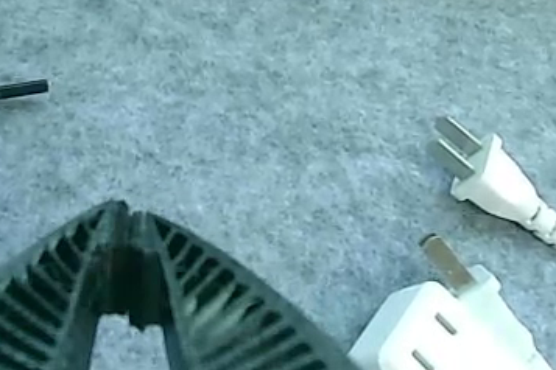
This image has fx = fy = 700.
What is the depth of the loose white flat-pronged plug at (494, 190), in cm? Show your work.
Actual size ≈ 1.8 cm
Edge pixels: (477, 206), (521, 169)
Size in the image = √((521 − 477)² + (206 − 169)²) = 57 px
Depth = focal length × actual size ÷ size in the image = 700 × 1.8 ÷ 57 = 22.1 cm
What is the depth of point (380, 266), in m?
0.206
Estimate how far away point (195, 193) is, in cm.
20.3
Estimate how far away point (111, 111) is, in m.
0.210
